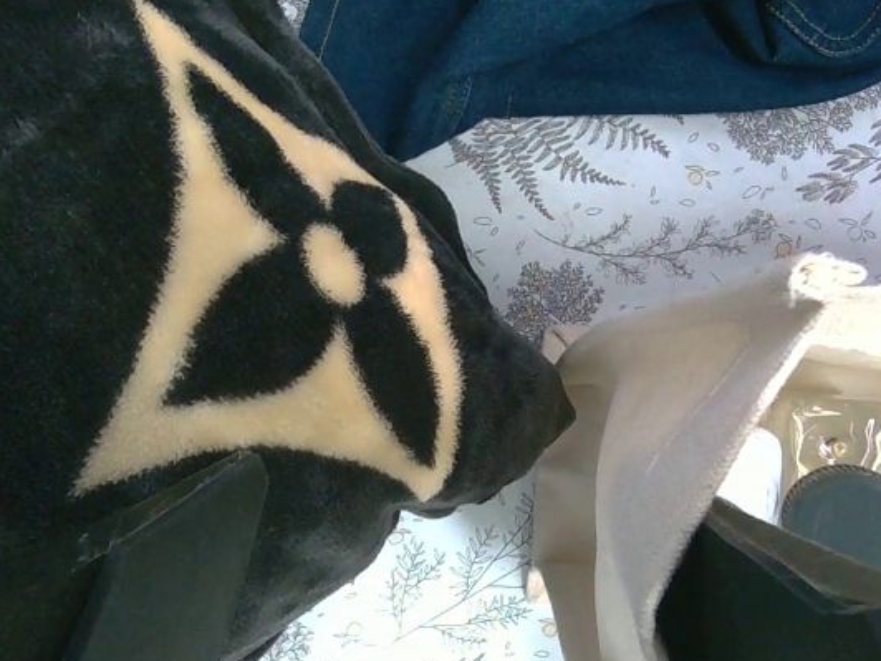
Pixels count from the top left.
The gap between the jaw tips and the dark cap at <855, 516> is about 5 inches.
